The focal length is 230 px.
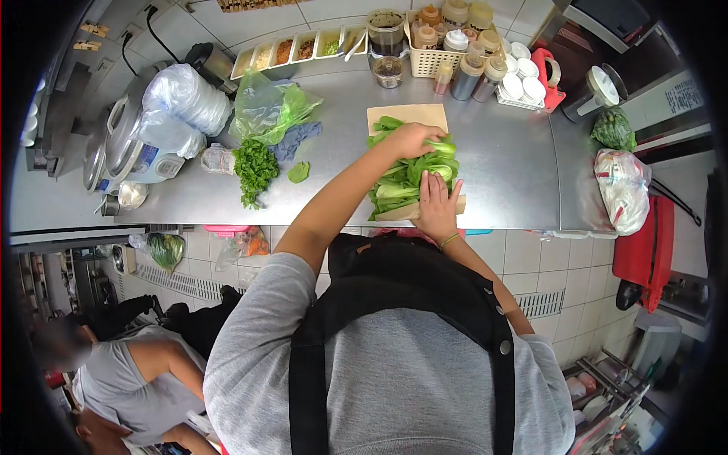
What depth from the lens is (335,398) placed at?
0.445ft

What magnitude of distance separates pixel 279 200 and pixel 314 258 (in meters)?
0.347

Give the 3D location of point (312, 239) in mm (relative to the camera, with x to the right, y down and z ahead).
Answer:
(-82, 17, 331)

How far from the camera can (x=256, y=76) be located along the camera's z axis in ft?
1.688

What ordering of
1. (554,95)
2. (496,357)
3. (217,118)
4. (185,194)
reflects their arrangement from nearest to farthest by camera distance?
1. (496,357)
2. (554,95)
3. (217,118)
4. (185,194)

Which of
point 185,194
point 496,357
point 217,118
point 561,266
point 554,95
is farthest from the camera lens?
point 561,266

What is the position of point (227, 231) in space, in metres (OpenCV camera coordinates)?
(-0.621, 0.015, 0.893)

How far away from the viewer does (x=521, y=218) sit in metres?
0.536

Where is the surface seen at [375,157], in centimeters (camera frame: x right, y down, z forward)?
(1.1, -12.3, 39.6)

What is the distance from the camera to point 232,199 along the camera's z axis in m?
0.620

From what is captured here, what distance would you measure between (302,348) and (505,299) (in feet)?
1.154

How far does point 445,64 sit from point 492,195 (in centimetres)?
35.5

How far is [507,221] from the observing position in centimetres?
53.9

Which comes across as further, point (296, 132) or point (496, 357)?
point (296, 132)

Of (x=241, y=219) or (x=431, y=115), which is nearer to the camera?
(x=431, y=115)

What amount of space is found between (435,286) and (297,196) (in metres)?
0.461

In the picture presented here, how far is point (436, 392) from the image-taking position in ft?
0.473

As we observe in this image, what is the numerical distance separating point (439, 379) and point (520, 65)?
767 mm

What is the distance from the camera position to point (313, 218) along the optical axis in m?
0.340

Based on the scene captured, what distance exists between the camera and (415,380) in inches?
6.11

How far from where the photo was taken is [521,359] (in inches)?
6.94

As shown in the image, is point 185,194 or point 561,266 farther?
point 561,266

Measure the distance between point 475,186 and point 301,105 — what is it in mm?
494
